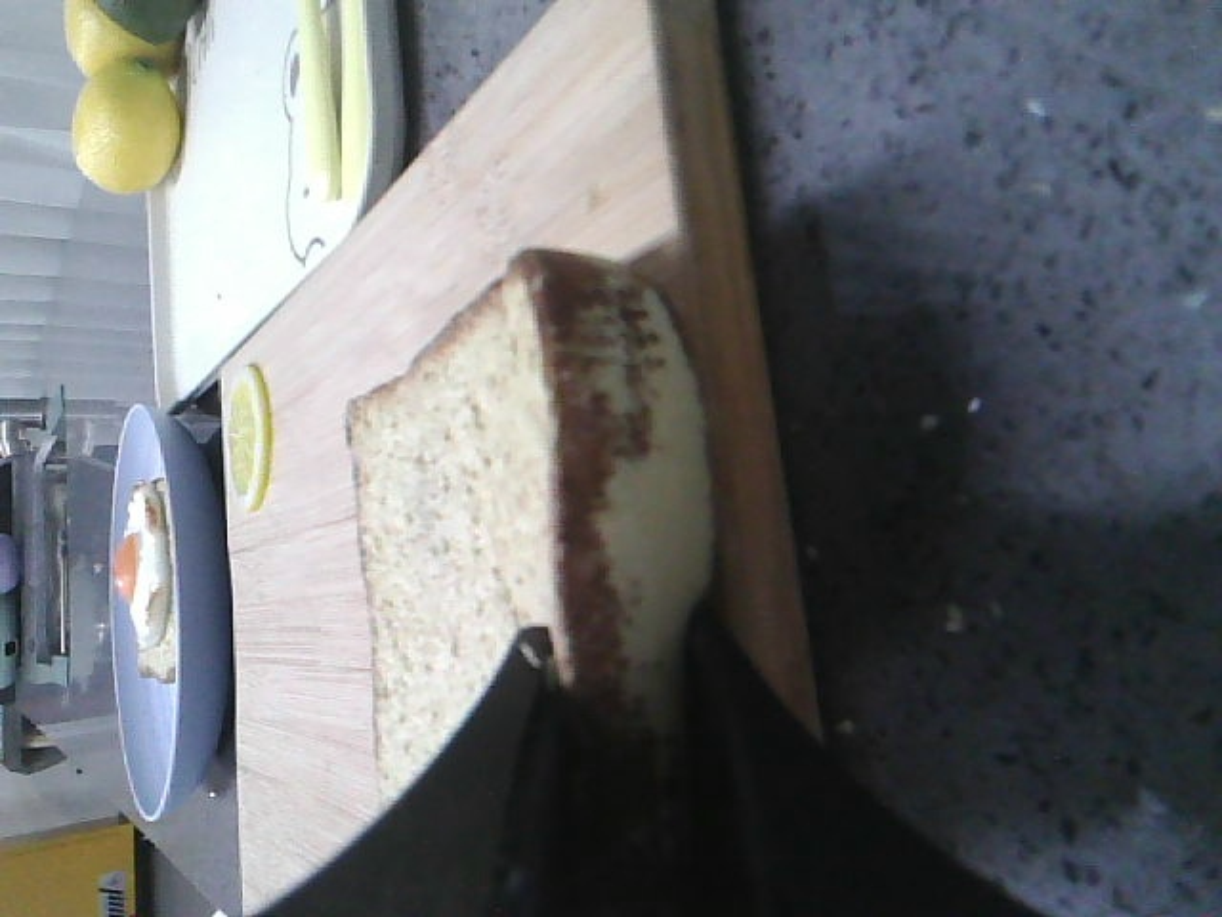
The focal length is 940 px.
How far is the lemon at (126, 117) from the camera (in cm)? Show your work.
Real size ≈ 7.4 cm
Edges: (126, 60), (126, 191)
Apparent size = 191 − 60 = 131 px
Depth = focal length × real size / apparent size = 940 × 7.4 / 131 = 53.1 cm
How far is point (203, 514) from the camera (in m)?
0.452
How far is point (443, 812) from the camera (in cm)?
7.4
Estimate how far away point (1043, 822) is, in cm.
12.2
